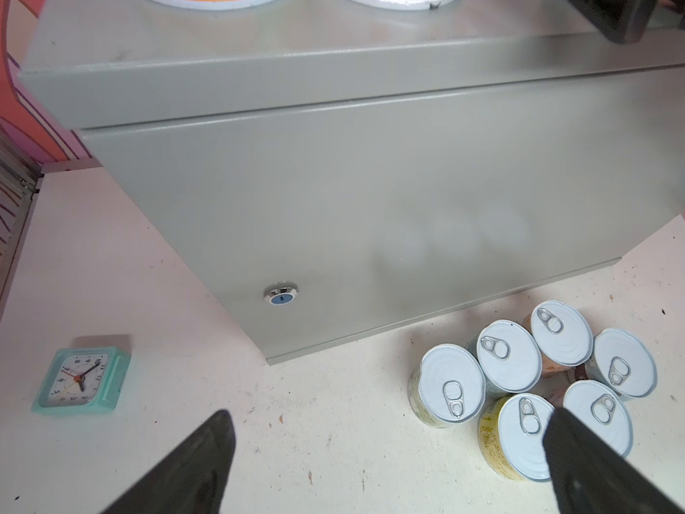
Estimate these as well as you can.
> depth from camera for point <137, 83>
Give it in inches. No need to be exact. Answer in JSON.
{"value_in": 4}
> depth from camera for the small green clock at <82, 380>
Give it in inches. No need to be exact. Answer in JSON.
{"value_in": 15}
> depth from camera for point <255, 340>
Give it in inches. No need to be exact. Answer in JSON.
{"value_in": 13}
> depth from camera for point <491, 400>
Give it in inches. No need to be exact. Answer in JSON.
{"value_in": 15}
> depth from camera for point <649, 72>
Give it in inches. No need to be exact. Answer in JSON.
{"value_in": 6}
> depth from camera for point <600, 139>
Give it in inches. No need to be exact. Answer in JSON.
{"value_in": 7}
